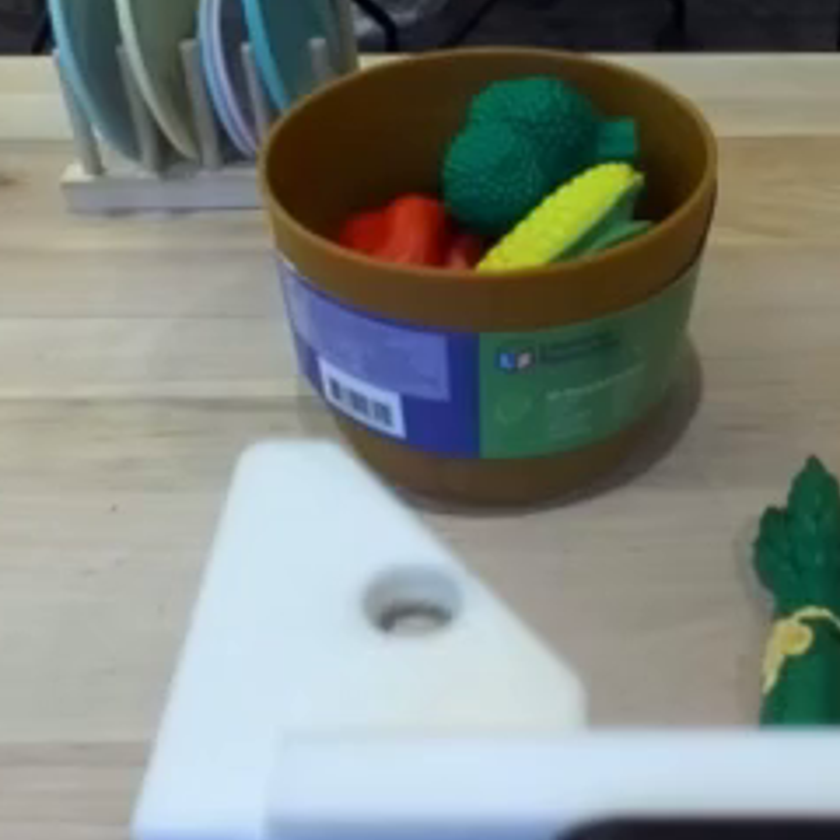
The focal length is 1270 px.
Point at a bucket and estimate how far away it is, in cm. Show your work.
Pixel: (495, 376)
Opposite edges: (281, 278), (694, 278)
Size in pixels = 694 − 281 = 413 px
True size ≈ 12.0 cm
Depth = focal length × true size ÷ size in pixels = 1270 × 12.0 ÷ 413 = 36.9 cm
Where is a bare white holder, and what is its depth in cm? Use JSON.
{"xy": [183, 183], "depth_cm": 53.6}
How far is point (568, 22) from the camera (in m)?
2.80
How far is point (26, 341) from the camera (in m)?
0.47
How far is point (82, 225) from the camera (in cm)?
53.4
